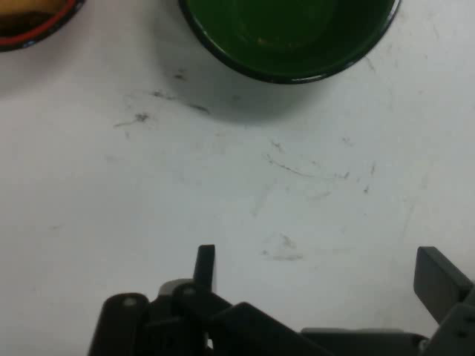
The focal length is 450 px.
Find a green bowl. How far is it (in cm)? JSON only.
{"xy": [276, 41], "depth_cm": 35.3}
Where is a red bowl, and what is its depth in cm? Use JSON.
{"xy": [25, 40], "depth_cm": 29.8}
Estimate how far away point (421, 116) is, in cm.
36.7
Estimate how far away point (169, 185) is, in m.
0.366
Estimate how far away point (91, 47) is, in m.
0.361
